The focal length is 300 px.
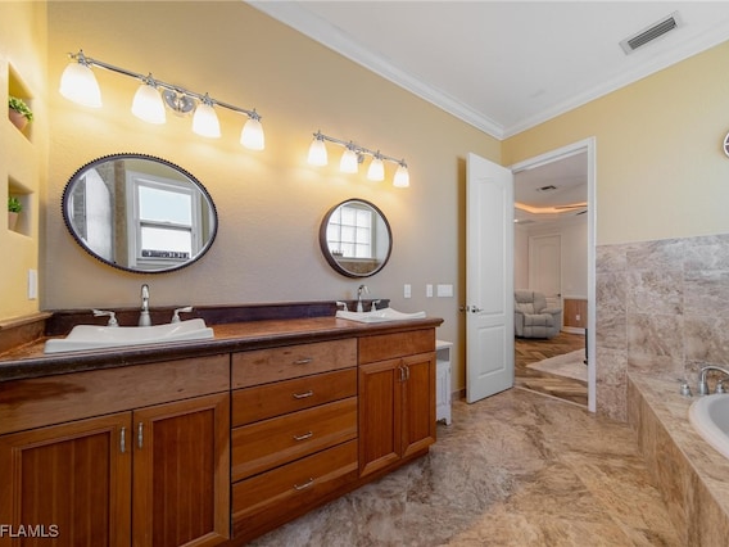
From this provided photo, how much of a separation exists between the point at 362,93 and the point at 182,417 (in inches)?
93.9

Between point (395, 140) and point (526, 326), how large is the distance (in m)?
4.79

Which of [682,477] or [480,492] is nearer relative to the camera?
[682,477]

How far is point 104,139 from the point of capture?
153 centimetres

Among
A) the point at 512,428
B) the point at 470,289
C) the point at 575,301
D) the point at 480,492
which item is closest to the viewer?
the point at 480,492

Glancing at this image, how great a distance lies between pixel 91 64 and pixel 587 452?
356 centimetres

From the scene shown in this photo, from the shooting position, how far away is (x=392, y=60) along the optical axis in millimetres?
2390

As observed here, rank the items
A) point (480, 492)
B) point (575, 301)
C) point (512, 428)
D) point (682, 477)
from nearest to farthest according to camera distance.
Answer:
point (682, 477) < point (480, 492) < point (512, 428) < point (575, 301)

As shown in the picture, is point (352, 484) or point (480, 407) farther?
point (480, 407)

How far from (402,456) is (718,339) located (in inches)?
88.3

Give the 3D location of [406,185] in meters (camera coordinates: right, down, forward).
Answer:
(0.36, -0.72, 2.44)

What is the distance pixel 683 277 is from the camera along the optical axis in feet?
6.64

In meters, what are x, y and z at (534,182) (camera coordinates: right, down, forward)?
(2.82, -1.48, 4.73)

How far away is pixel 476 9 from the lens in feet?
6.16

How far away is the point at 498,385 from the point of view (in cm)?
297

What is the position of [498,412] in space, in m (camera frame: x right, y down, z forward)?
(1.19, 1.23, 2.55)

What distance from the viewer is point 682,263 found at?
2.04m

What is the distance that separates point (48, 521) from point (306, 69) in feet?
8.20

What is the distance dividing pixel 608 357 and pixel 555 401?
2.20ft

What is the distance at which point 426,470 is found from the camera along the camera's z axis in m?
1.81

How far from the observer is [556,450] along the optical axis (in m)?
1.97

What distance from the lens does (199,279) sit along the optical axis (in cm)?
172
